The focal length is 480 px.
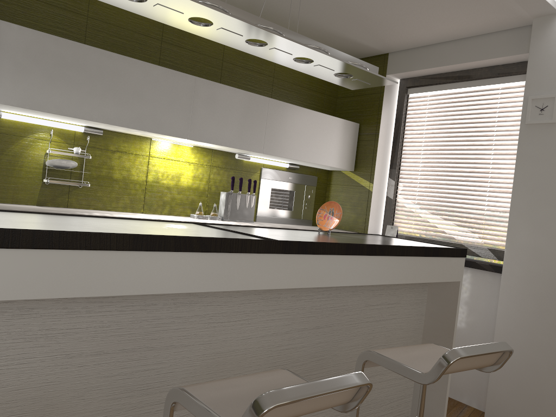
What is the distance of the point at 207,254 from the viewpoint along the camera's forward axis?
170 cm

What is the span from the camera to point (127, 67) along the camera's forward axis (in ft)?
9.72

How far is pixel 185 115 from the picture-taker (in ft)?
10.6

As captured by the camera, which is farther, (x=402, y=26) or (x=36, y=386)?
(x=402, y=26)

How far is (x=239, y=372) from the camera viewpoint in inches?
82.7

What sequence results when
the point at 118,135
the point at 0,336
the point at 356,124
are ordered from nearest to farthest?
the point at 0,336
the point at 118,135
the point at 356,124

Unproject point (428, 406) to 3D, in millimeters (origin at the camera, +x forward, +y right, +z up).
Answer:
(2935, 915, -1207)

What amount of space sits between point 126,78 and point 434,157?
2489mm

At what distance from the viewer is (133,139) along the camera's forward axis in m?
3.37

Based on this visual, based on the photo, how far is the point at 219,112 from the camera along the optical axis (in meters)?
3.41

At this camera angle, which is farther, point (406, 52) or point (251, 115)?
point (406, 52)

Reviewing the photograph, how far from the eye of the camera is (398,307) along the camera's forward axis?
2.81 metres

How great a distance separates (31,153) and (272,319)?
188 cm

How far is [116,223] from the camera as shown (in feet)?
6.12

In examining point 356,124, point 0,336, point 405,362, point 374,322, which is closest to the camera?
point 0,336

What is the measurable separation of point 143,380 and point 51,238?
73 cm

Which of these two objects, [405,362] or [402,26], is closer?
[405,362]

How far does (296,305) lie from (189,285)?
0.76 metres

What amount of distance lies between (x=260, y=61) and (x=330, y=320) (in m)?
2.41

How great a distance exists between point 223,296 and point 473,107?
12.1 meters

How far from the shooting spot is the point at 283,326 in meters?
2.24

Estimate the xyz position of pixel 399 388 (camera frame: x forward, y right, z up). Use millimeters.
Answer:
(2893, 732, -1081)

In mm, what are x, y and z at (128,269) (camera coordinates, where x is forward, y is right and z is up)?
(1521, -472, -193)
